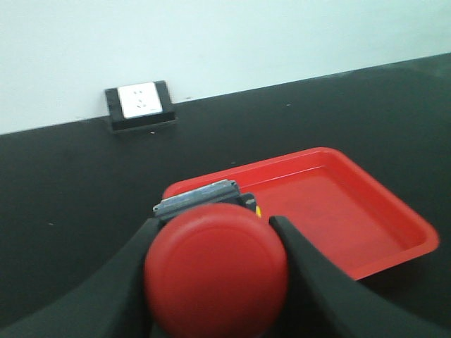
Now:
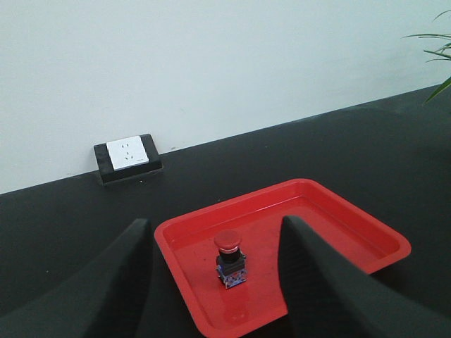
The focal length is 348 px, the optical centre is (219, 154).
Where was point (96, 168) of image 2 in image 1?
[107, 114]
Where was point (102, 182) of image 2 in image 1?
[112, 129]
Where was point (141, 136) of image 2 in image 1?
[156, 82]
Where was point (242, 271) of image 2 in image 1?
hidden
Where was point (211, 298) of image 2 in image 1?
hidden
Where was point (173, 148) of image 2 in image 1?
[188, 97]
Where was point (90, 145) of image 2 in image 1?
[101, 89]
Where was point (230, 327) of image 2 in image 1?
hidden
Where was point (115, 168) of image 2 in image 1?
[126, 116]
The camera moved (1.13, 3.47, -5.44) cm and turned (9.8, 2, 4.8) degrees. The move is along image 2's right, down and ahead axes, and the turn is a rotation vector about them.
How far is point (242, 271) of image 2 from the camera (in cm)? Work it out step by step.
In image 1: hidden, so can't triangulate
Estimated depth ≈ 49.6 cm
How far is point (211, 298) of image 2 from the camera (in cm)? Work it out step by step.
In image 1: hidden, so can't triangulate
Estimated depth ≈ 48.0 cm
